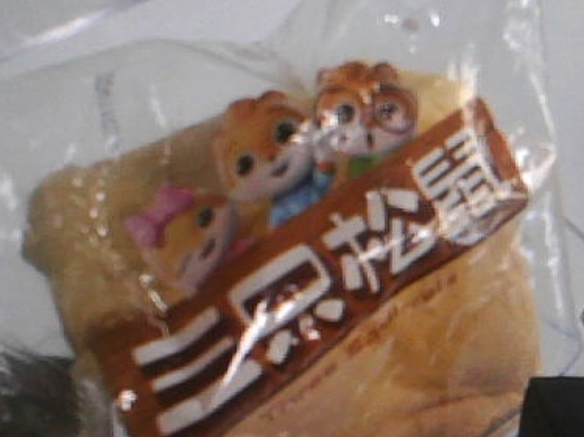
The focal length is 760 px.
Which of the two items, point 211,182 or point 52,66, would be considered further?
point 52,66

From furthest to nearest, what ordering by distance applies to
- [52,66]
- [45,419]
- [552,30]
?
[552,30]
[52,66]
[45,419]

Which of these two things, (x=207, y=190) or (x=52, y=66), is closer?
(x=207, y=190)

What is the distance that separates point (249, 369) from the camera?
95mm

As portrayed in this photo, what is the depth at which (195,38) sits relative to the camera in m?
0.372

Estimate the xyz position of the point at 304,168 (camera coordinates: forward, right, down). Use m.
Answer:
(0.101, 0.002, -0.007)

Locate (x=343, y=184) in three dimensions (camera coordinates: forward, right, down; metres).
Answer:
(0.102, 0.007, -0.005)

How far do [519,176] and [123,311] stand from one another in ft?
0.197

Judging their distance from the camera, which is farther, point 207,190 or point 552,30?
point 552,30

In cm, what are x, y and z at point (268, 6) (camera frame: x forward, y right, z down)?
(38.7, -1.2, -10.6)

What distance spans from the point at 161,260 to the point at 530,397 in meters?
0.053

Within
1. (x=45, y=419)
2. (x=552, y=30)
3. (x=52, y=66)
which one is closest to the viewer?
(x=45, y=419)

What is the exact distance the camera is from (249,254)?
98mm

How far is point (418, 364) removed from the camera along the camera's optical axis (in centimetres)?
11.3

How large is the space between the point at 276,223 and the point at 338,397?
0.087 ft

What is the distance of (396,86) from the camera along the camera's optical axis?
0.350 ft

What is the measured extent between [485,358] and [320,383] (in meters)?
0.034

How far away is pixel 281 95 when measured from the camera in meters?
0.106

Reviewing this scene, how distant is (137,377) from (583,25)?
1.222 ft

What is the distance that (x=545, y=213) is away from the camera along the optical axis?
1.089 ft

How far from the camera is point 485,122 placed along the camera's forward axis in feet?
0.360

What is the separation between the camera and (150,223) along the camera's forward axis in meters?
0.099

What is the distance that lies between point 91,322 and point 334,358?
1.26 inches
